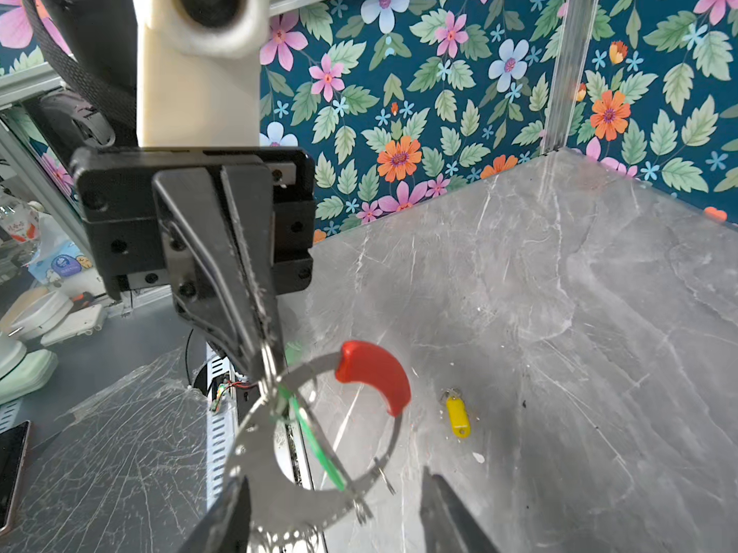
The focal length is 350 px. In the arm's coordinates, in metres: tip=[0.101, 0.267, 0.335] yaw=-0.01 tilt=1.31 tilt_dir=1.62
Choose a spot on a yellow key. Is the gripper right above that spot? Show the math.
Yellow key: at (456, 415)
Spot straight below the gripper: below the image
Error right in the image ≈ 0.084 m
Error up in the image ≈ 0.183 m
Image right, in the arm's axes = (cos(yaw), sin(yaw)) = (cos(-0.01), sin(-0.01)) = (1.000, -0.010)
Image up, in the arm's axes = (-sin(yaw), cos(yaw)) = (0.010, 1.000)
Move = error right * image right + error up * image up = 0.084 * (1.000, -0.010) + 0.183 * (0.010, 1.000) = (0.086, 0.182) m
Goal = tip + move = (0.101, 0.267) + (0.086, 0.182) = (0.187, 0.449) m
Length of the move = sqrt(0.086^2 + 0.182^2) = 0.201 m
Lined up (within 0.02 m)? 0.201 >= 0.02, so no
